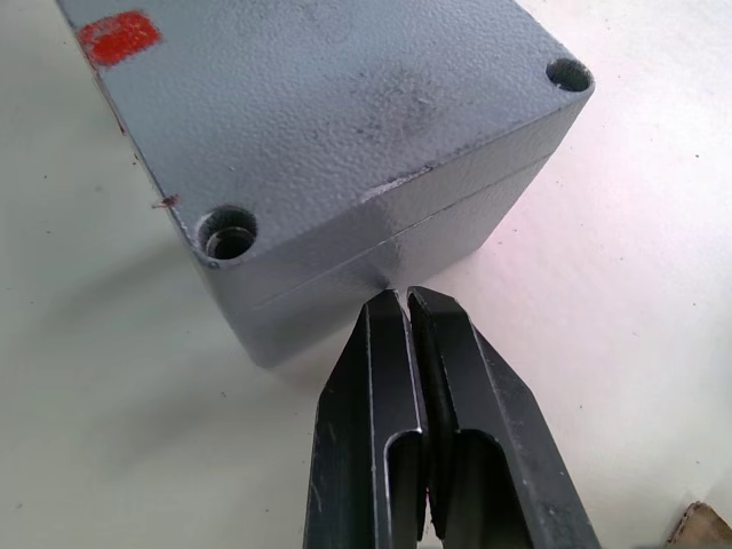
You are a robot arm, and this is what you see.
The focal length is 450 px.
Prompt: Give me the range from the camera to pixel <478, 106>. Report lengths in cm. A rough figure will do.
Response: approx. 7 cm

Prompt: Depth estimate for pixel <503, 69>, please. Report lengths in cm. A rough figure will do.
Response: approx. 7 cm

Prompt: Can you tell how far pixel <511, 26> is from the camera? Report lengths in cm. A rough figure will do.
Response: approx. 7 cm

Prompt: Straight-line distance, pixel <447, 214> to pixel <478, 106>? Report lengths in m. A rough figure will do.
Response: approx. 0.02 m

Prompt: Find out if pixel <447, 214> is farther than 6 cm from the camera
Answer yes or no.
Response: yes

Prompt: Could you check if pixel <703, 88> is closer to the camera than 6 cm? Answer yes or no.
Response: no

